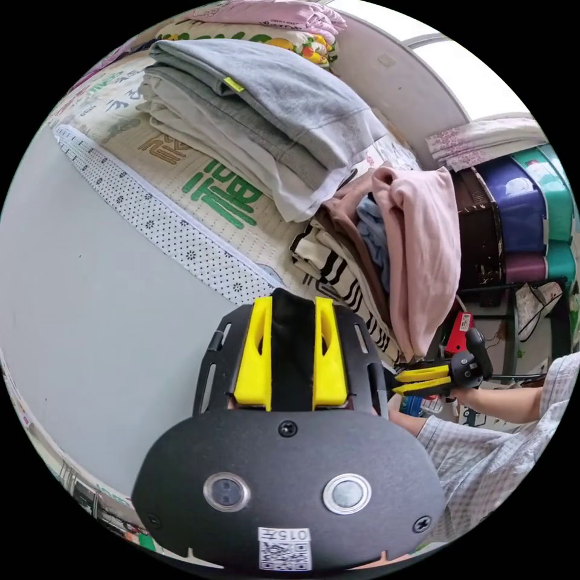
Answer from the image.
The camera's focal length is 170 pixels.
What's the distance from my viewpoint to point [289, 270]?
approximately 8.6 inches
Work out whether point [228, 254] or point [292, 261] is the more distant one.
point [292, 261]
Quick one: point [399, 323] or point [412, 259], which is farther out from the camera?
point [399, 323]
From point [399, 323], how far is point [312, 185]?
approximately 10.3 inches
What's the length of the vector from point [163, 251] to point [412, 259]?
approximately 11.6 inches
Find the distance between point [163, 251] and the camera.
approximately 5.6 inches
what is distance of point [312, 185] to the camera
approximately 7.1 inches
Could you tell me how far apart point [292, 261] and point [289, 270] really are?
approximately 0.6 inches
